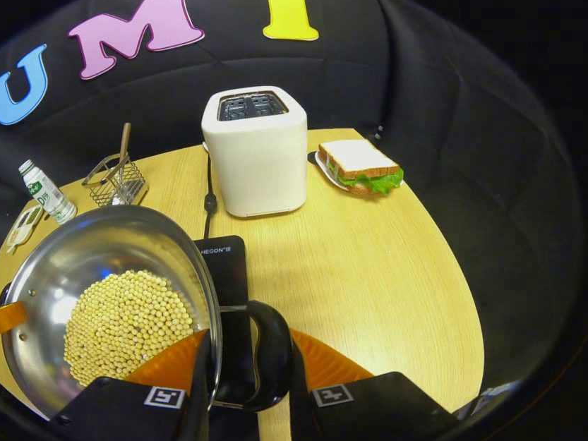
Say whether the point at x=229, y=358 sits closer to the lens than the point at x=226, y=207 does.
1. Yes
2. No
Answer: 1
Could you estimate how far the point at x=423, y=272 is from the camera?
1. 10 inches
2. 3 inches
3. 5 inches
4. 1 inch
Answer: 1
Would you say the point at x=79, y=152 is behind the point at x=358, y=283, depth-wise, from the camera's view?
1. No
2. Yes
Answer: 2
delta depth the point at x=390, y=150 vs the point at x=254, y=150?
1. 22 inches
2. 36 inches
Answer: 1
